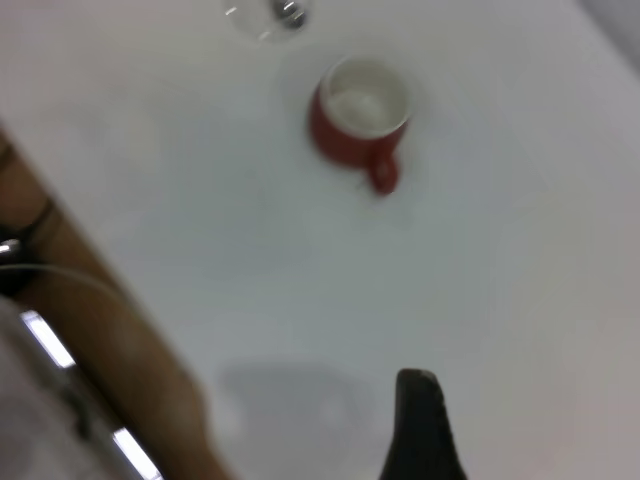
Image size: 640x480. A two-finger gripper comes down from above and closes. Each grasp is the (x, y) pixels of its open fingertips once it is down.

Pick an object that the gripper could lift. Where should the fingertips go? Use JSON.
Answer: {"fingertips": [[311, 115], [410, 128]]}

